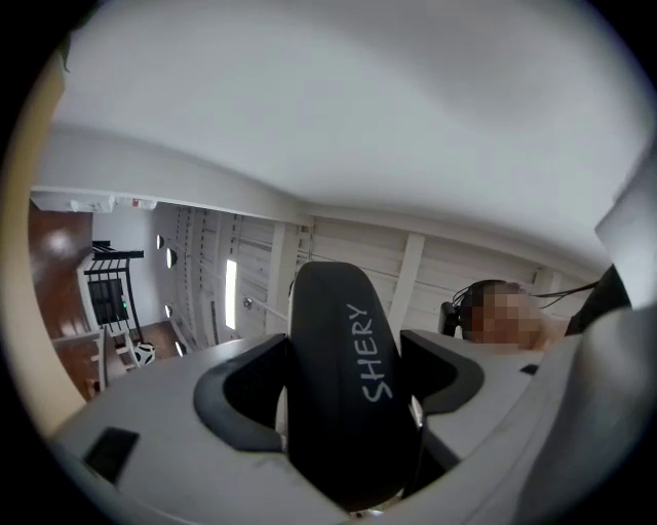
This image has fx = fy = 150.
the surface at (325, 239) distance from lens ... 220 cm
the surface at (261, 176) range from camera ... 106 cm
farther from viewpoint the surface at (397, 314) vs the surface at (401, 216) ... the surface at (397, 314)
